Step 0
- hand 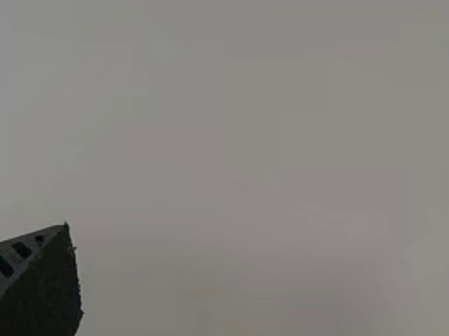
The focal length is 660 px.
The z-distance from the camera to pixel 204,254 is 33.1 centimetres.
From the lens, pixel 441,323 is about 28.8 centimetres away.
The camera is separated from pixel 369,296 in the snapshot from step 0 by 30.3 centimetres.
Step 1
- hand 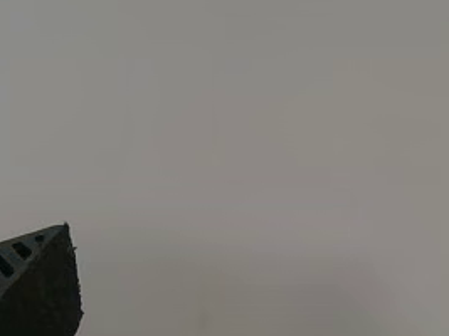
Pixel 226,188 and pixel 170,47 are 13.0 centimetres apart.
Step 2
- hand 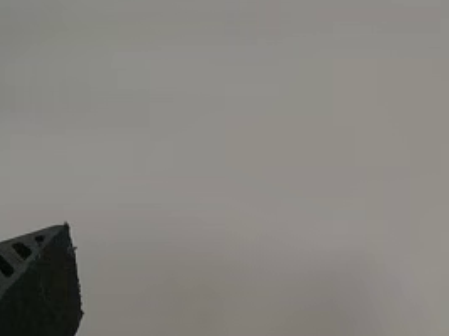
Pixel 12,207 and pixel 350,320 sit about 18.8 centimetres from each other.
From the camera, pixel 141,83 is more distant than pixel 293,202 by 7.8 centimetres.
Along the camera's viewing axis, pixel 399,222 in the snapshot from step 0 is 33.1 centimetres out.
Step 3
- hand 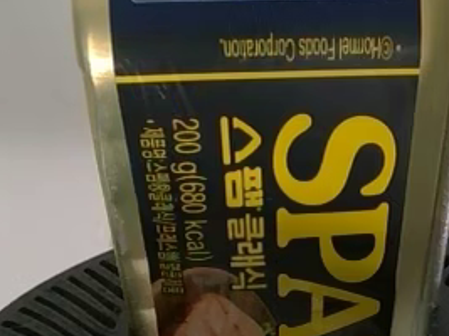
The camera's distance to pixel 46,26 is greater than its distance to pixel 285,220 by 19.1 centimetres.
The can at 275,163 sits 8.4 centimetres from the camera.
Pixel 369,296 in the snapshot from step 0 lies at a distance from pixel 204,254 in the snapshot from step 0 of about 8.4 centimetres.
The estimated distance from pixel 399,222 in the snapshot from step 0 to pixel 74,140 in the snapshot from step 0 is 19.0 centimetres.
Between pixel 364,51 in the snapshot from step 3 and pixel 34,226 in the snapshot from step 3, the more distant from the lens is pixel 34,226 in the snapshot from step 3.
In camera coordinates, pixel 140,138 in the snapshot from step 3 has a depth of 8.3 centimetres.
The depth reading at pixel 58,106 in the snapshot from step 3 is 27.1 centimetres.
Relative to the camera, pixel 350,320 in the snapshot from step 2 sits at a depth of 29.5 centimetres.
